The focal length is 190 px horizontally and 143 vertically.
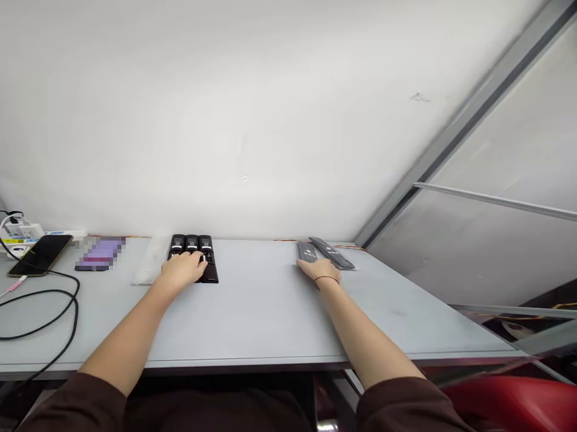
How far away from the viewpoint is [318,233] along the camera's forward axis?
0.77 metres

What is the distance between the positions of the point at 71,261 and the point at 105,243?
110 millimetres

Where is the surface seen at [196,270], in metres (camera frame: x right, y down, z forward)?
(-0.160, 0.137, 0.324)

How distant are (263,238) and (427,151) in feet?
1.67

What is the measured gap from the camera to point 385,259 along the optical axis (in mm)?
879

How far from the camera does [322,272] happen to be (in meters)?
0.50

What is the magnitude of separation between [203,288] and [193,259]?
124 mm

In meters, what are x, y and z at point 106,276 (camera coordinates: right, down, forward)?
(-0.387, 0.185, 0.308)

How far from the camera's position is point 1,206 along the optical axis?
23.9cm

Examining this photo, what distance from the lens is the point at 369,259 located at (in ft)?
2.37

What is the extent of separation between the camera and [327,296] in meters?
0.45

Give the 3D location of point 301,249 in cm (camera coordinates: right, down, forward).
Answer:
(3.2, 13.3, 64.9)

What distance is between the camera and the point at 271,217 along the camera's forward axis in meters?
0.67

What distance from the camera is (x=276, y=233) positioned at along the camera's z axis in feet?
2.27

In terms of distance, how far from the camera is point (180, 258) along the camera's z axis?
0.32 meters
